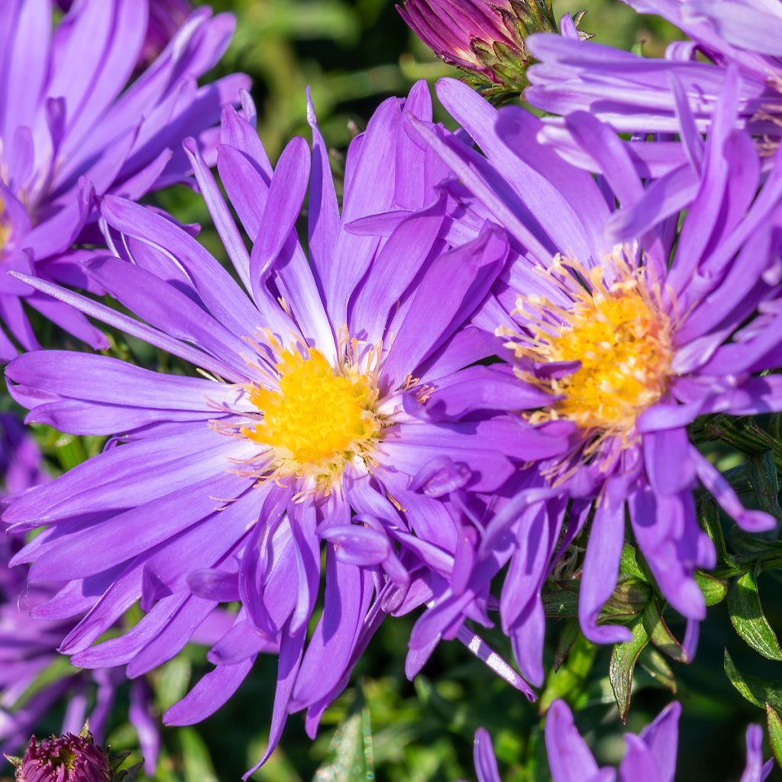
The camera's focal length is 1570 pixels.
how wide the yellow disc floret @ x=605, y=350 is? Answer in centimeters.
1.0cm

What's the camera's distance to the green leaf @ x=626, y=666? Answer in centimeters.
10.1cm

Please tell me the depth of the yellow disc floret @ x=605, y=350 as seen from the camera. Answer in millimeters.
100mm

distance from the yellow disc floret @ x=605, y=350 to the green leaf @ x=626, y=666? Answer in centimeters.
2.0cm

